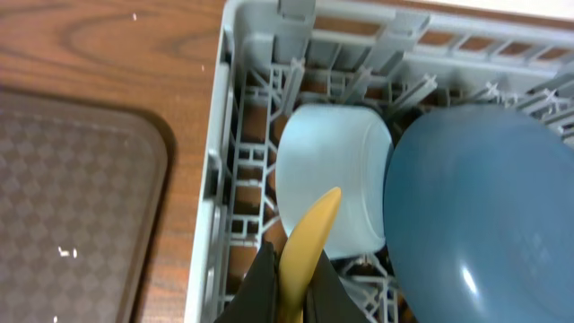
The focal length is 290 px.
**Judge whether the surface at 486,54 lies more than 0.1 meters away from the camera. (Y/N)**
Y.

